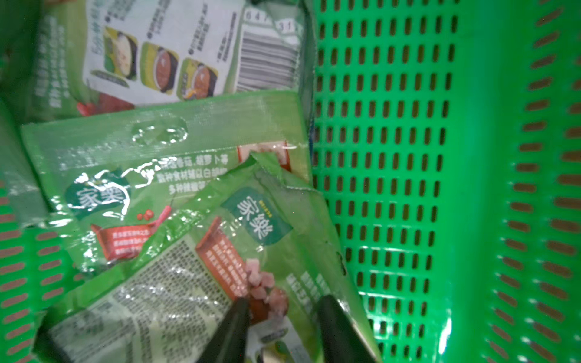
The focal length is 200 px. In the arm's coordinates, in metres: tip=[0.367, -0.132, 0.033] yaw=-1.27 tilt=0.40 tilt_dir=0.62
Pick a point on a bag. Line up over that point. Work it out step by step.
Bag: pixel (249, 240)
Going straight down, the gripper lands at: (286, 301)
Offset right in the picture ≈ -0.015 m
Offset up in the picture ≈ 0.029 m
Picture right, in the arm's axes = (cos(yaw), sin(yaw)) = (cos(-1.27), sin(-1.27)) = (0.296, -0.955)
Picture up, in the arm's axes = (-sin(yaw), cos(yaw)) = (0.955, 0.296)
Move = offset right · picture right + offset up · picture up = -0.015 · (0.296, -0.955) + 0.029 · (0.955, 0.296) = (0.023, 0.023) m
Target = tip + move = (0.367, -0.132) + (0.023, 0.023) = (0.390, -0.109) m
Distance to move = √(0.023² + 0.023²) = 0.033 m
Already lined up (within 0.02 m)? 0.033 ≥ 0.02, so no
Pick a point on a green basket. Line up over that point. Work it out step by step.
Green basket: pixel (446, 165)
Going straight down, the gripper lands at: (286, 301)
Offset right in the picture ≈ 0.076 m
Offset up in the picture ≈ 0.059 m
Picture right, in the arm's axes = (cos(yaw), sin(yaw)) = (cos(-1.27), sin(-1.27)) = (0.296, -0.955)
Picture up, in the arm's axes = (-sin(yaw), cos(yaw)) = (0.955, 0.296)
Move = offset right · picture right + offset up · picture up = 0.076 · (0.296, -0.955) + 0.059 · (0.955, 0.296) = (0.079, -0.055) m
Target = tip + move = (0.367, -0.132) + (0.079, -0.055) = (0.446, -0.187) m
Distance to move = √(0.079² + (-0.055)²) = 0.096 m
Already lined up (within 0.02 m)? 0.096 ≥ 0.02, so no
